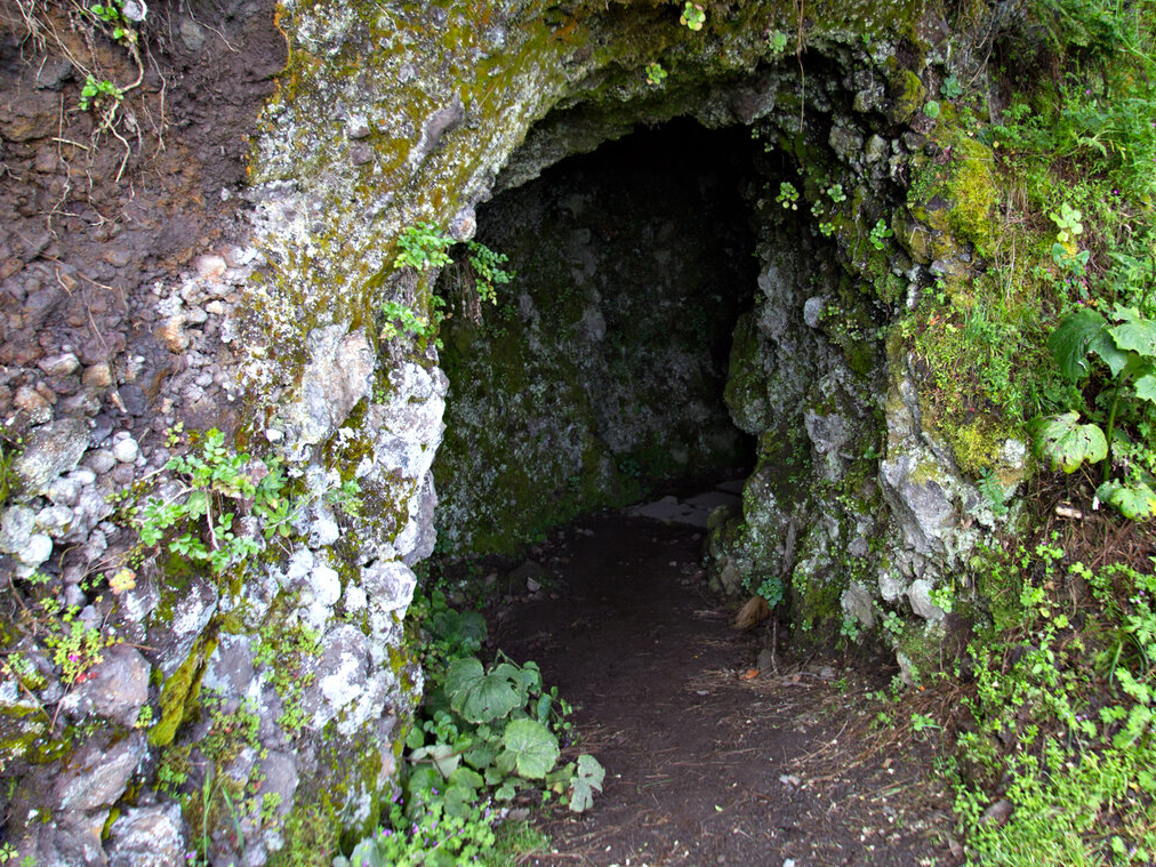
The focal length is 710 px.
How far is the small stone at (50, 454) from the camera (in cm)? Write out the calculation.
Endpoints: (16, 492), (89, 436)
True size ≈ 27.2 cm
Size in the image = √((89 − 16)² + (492 − 436)²) = 92 px
Depth = focal length × true size ÷ size in the image = 710 × 27.2 ÷ 92 = 209.9 cm
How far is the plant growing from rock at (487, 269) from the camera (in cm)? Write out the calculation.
Endpoints: (477, 242), (493, 304)
True size ≈ 35.2 cm
Size in the image = √((493 − 477)² + (304 − 242)²) = 64 px
Depth = focal length × true size ÷ size in the image = 710 × 35.2 ÷ 64 = 390.5 cm
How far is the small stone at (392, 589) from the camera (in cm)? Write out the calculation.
Endpoints: (361, 581), (416, 581)
True size ≈ 24.0 cm
Size in the image = 416 − 361 = 55 px
Depth = focal length × true size ÷ size in the image = 710 × 24.0 ÷ 55 = 309.8 cm
